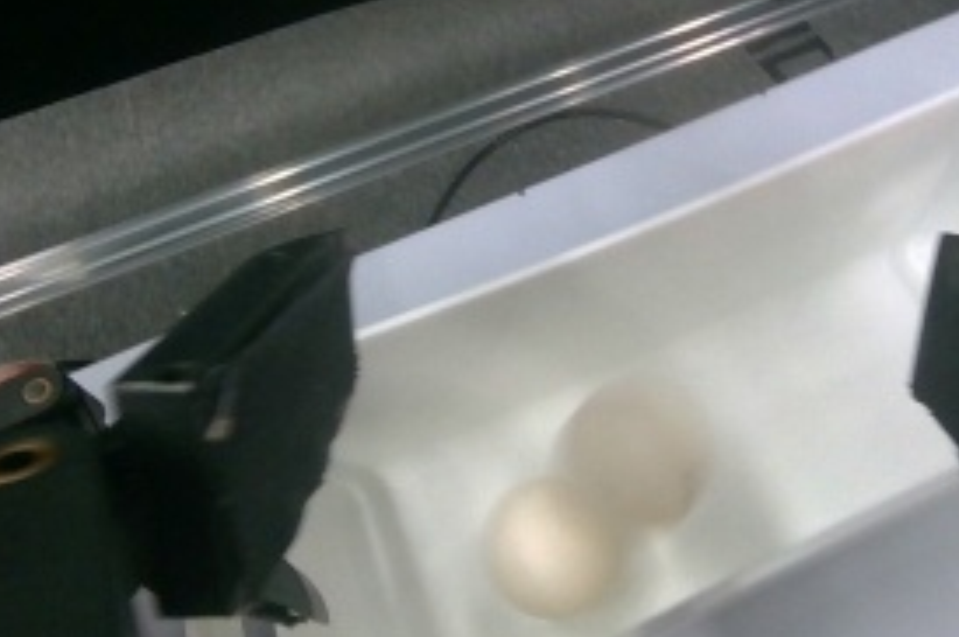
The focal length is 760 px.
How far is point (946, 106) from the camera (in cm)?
23.2
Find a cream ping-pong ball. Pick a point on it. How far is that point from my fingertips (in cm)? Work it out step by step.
Where the fingertips would meet: pixel (618, 281), depth ≈ 11.2 cm
Cream ping-pong ball: pixel (635, 439), depth ≈ 27.6 cm
Forward = object depth - fingertip depth = 27.6 - 11.2 = 16.4 cm
Right of the fingertips ≈ 1.9 cm
Down from the fingertips ≈ 6.7 cm
Distance = √(forward² + right² + down²) = √(16.4² + 1.9² + 6.7²) = 17.8 cm
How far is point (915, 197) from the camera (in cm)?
27.9
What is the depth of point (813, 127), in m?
0.348
